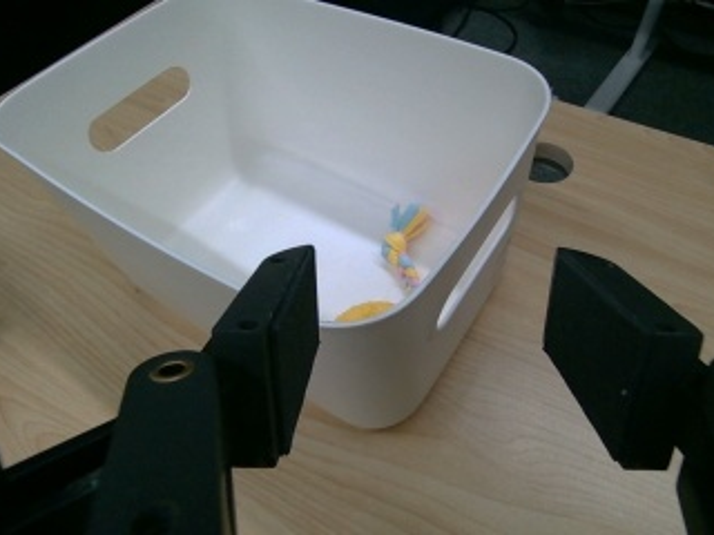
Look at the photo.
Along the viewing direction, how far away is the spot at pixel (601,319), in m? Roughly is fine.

Approximately 0.08 meters.

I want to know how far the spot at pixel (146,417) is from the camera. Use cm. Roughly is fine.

Somewhere near 6 centimeters.

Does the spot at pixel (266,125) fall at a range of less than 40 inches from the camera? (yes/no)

Yes

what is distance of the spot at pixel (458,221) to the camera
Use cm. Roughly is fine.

The spot at pixel (458,221) sits about 35 centimeters away.

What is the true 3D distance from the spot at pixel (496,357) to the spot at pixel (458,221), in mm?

Estimated: 103 millimeters.

